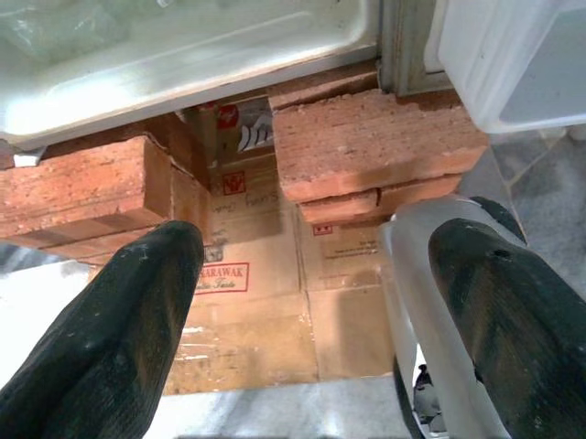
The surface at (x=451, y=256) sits 8.8 cm from the camera.
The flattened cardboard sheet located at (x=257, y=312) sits 57.0 cm from the camera.
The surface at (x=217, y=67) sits 38.6 cm from the camera.
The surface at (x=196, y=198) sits 57.6 cm from the camera.
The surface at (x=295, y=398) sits 52.4 cm from the camera.
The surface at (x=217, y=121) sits 68.6 cm from the camera.
